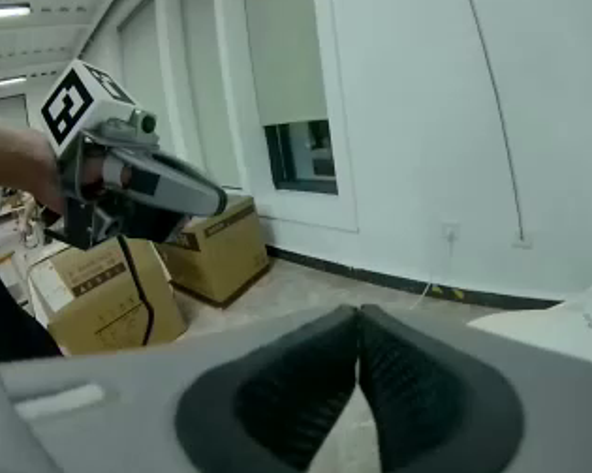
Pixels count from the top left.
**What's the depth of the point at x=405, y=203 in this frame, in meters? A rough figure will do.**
1.37 meters

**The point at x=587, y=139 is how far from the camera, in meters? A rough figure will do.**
0.70 meters

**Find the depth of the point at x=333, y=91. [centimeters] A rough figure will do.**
133 centimeters

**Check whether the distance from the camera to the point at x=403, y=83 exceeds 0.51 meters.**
Yes

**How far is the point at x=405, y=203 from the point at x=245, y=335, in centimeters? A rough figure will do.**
141 centimeters

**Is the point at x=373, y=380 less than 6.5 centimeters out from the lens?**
No

